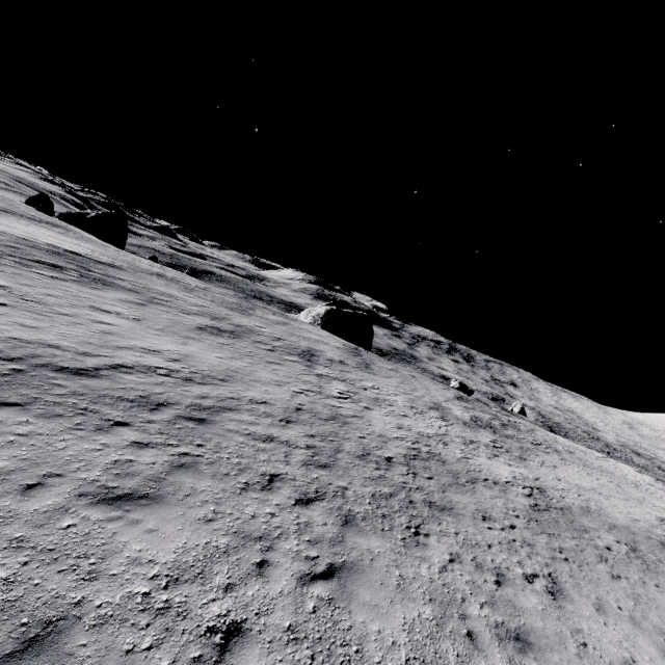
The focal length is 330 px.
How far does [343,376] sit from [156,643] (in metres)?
21.5

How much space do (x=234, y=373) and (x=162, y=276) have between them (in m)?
28.4

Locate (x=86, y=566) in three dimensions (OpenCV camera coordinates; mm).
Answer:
(-3485, 3322, 4715)

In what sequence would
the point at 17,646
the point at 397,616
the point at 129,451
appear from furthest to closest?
1. the point at 129,451
2. the point at 397,616
3. the point at 17,646

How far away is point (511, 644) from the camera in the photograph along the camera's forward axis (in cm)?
636

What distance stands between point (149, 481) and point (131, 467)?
22.7 inches

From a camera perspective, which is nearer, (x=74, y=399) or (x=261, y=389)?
(x=74, y=399)

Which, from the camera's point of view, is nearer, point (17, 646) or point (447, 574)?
point (17, 646)

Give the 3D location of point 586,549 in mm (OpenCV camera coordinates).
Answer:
(9169, 7819, 12000)

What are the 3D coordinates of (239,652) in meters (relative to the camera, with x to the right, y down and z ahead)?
(-1.24, 4.25, 4.42)

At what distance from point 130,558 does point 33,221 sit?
50.2 meters

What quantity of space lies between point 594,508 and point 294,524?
17.7m

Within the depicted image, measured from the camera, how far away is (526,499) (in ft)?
48.0

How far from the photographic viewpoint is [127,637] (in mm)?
4094

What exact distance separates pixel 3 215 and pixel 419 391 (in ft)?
154

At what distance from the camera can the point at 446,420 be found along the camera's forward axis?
24078mm

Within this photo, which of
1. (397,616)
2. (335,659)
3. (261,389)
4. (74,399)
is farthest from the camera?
(261,389)

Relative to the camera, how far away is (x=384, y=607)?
6.05 metres

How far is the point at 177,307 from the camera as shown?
1032 inches

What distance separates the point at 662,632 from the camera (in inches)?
344

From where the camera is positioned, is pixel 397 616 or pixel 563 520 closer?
pixel 397 616

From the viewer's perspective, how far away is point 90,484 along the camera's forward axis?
6160 mm

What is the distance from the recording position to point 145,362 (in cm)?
1305
